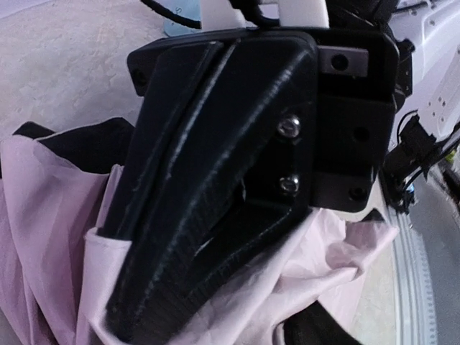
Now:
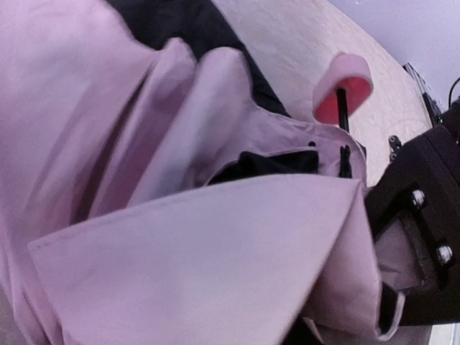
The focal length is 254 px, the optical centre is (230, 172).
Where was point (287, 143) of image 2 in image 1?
hidden
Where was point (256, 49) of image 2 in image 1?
hidden
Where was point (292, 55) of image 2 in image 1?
hidden
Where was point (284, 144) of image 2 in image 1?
hidden
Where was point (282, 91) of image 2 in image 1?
hidden
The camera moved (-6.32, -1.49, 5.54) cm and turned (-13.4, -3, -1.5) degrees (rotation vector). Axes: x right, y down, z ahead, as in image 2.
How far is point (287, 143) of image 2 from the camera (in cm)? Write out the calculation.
In image 1: hidden, so can't triangulate
Depth by eye ~ 15.2 cm
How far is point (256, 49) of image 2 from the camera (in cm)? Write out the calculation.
In image 1: hidden, so can't triangulate
Depth by eye ~ 19.5 cm
